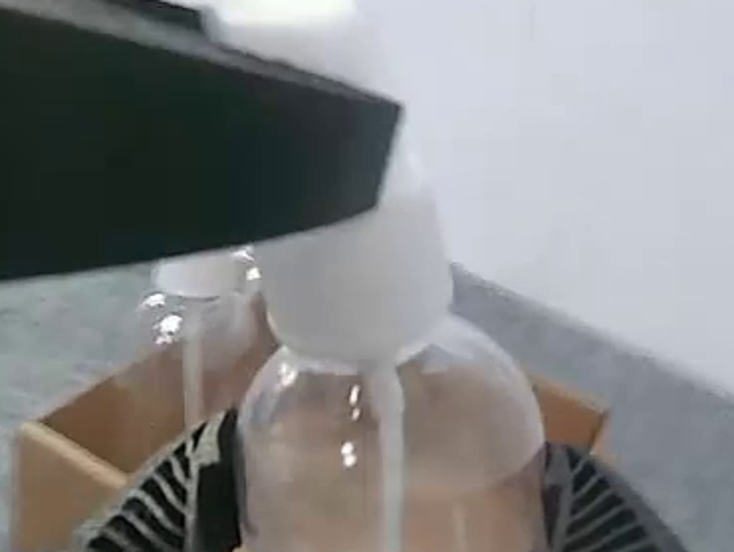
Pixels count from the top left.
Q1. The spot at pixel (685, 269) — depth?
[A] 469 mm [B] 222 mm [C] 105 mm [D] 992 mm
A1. [A] 469 mm

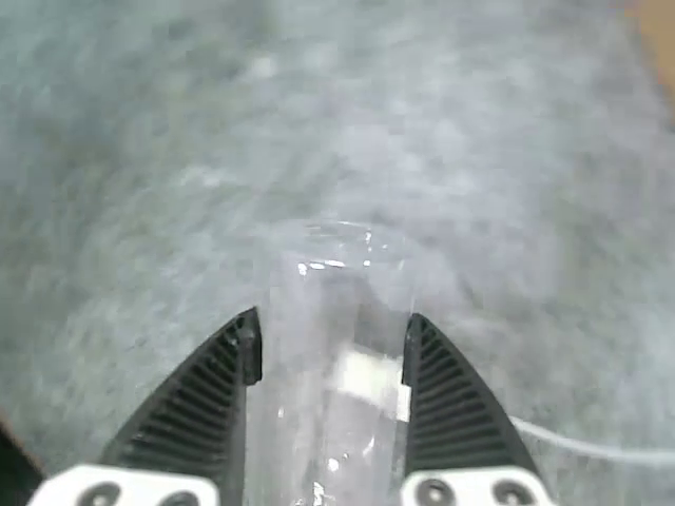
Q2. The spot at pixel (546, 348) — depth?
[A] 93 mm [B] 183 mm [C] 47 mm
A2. [B] 183 mm

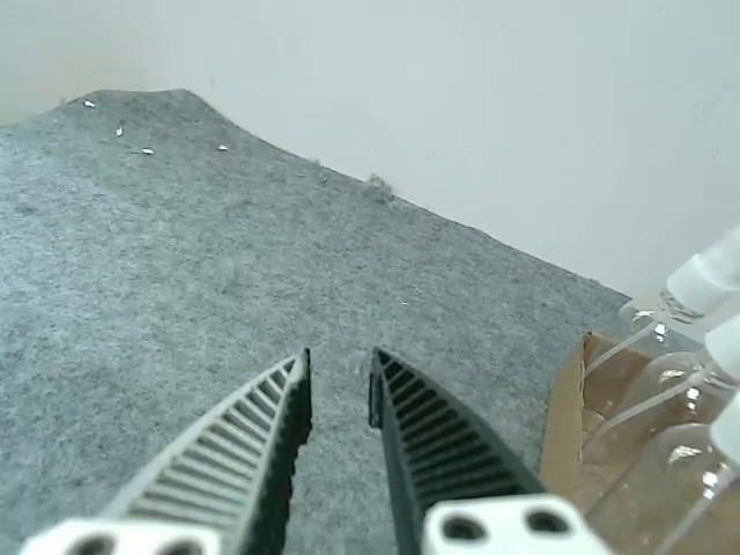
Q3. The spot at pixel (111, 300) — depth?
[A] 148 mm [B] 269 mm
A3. [B] 269 mm

